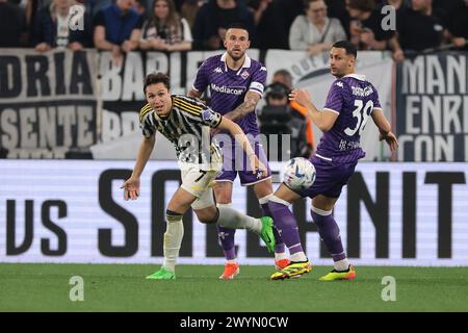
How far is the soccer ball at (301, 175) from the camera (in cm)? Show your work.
Endpoints: (283, 173), (315, 173)
Actual size: about 27.7 cm
Size in the image = 315 - 283 = 32 px
Focal length: about 1220 px
Depth = focal length * actual size / size in the image = 1220 * 27.7 / 32 = 1056.1 cm
